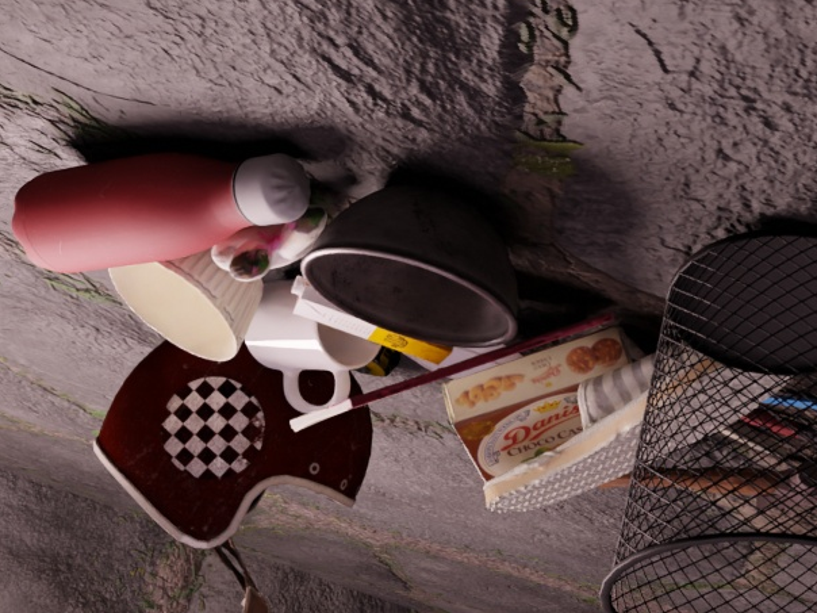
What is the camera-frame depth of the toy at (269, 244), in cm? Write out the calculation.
Edges: (218, 267), (328, 215)
Real size across the view ≈ 8.5 cm
Apparent size = sqrt((328 - 218)^2 + (267 - 215)^2) = 122 px
Focal length ≈ 1240 px
Depth = focal length * real size / apparent size = 1240 * 8.5 / 122 = 86.4 cm
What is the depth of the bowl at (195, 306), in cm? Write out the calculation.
Edges: (108, 269), (242, 343)
Real size across the view ≈ 11.9 cm
Apparent size = sqrt((242 - 108)^2 + (343 - 269)^2) = 153 px
Depth = focal length * real size / apparent size = 1240 * 11.9 / 153 = 96.4 cm
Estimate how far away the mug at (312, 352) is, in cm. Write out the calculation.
Edges: (250, 322), (350, 394)
Real size across the view ≈ 9.9 cm
Apparent size = sqrt((350 - 250)^2 + (394 - 322)^2) = 123 px
Depth = focal length * real size / apparent size = 1240 * 9.9 / 123 = 99.8 cm
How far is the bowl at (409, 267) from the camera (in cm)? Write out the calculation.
Edges: (302, 260), (517, 331)
Real size across the view ≈ 14.9 cm
Apparent size = sqrt((517 - 302)^2 + (331 - 260)^2) = 226 px
Depth = focal length * real size / apparent size = 1240 * 14.9 / 226 = 81.8 cm
